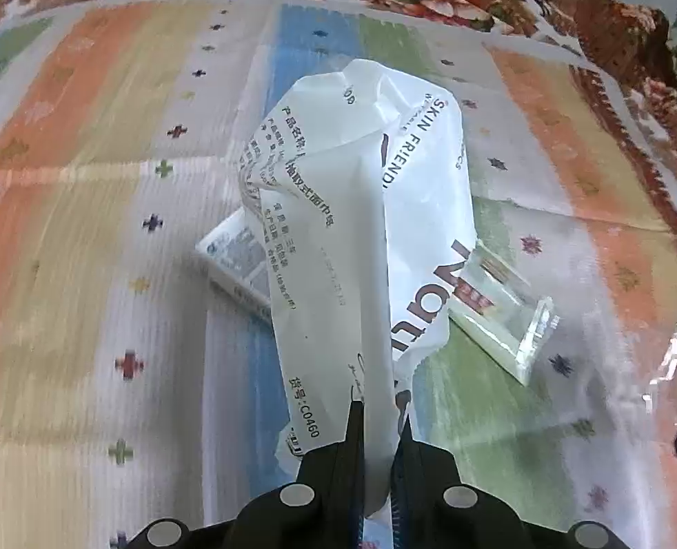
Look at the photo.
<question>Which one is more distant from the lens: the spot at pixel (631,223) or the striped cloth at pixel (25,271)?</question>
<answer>The farther one is the spot at pixel (631,223).</answer>
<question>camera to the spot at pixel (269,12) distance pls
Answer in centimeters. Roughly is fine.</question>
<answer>It's 55 cm away.</answer>
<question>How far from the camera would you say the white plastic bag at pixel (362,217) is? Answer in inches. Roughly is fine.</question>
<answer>4 in, roughly.</answer>
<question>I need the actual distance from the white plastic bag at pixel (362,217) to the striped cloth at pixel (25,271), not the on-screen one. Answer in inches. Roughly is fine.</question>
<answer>Looks like 12 in.</answer>
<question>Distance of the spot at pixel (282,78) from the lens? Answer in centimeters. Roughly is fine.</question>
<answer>Approximately 45 cm.</answer>
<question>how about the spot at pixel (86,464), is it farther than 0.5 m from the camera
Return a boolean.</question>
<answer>False</answer>
